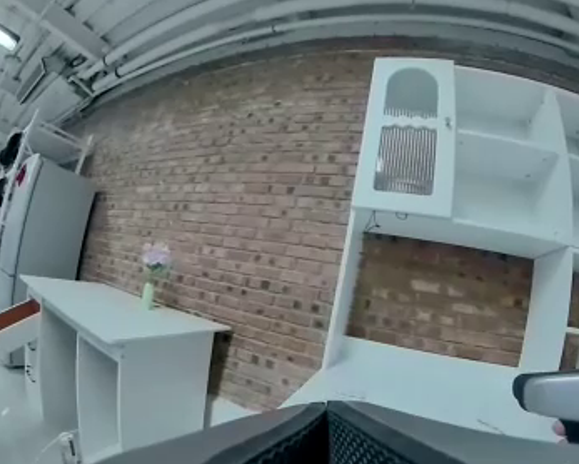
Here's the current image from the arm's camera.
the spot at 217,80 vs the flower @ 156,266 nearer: the flower @ 156,266
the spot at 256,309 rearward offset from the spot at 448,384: 47.5 cm
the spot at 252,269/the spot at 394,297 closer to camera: the spot at 394,297
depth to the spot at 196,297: 125.5 cm
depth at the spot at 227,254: 125.3 cm
